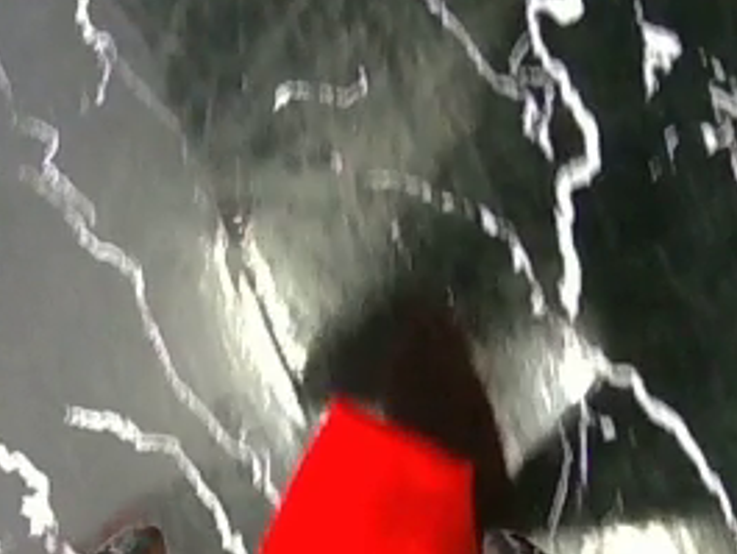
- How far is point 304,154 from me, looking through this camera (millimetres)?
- About 142 mm from the camera.
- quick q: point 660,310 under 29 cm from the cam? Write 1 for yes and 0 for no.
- 1
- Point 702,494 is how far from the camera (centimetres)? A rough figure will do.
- Estimated at 14 cm.
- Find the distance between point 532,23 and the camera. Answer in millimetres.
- 125 mm or so.
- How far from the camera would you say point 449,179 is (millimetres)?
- 136 mm from the camera.
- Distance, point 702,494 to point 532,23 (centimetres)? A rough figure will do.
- Best guess: 6 cm.
